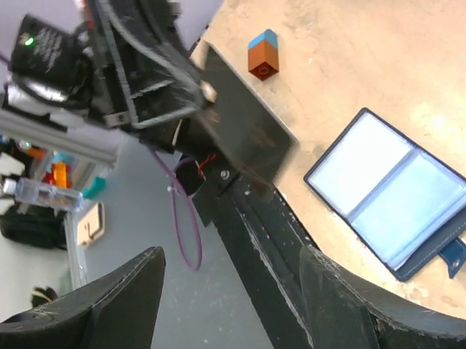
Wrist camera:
Suppose the right arm holds the small orange-and-blue brick at [263, 64] and the left arm holds the card holder at [408, 205], each across its width. Which arm has its fingers farther apart, right arm or left arm?

Left arm

Is this statement false or true: the card holder at [408, 205] is larger than the small orange-and-blue brick at [263, 64] in real life?

True

To centre the card holder at [408, 205], which direction would be productive to pan, left or right?

Right

